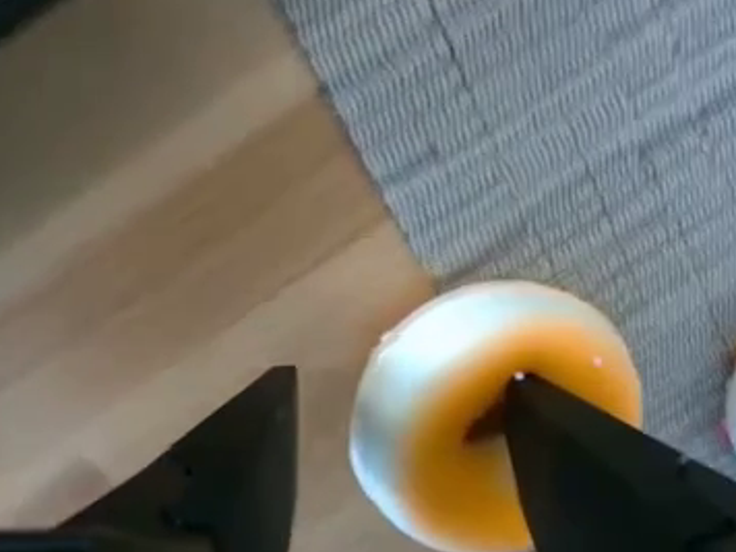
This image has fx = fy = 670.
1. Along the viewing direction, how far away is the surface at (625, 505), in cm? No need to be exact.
about 7 cm
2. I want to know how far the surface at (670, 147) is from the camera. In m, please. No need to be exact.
about 0.13 m
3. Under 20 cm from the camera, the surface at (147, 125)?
yep
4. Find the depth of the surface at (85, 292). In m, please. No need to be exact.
about 0.11 m
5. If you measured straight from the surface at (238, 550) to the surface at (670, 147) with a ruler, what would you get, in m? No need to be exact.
about 0.11 m
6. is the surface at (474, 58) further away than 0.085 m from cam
yep
